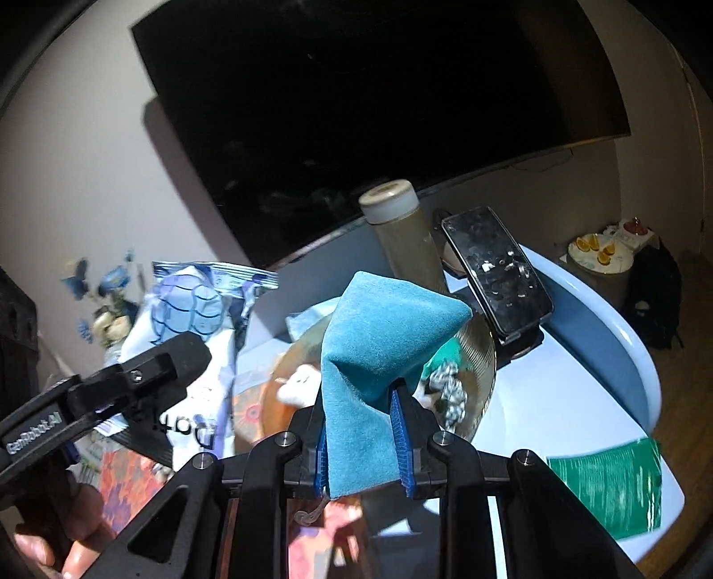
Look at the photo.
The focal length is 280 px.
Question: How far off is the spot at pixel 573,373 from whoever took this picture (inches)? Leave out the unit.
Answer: 9.3

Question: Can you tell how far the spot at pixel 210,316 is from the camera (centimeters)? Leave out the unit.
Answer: 13.0

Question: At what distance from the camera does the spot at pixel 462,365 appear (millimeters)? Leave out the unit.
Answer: 242

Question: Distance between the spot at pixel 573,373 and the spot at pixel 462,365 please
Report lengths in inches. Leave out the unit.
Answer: 5.7

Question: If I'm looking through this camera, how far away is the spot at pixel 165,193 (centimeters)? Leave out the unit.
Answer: 37.0

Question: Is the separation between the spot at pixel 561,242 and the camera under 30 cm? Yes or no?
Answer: no

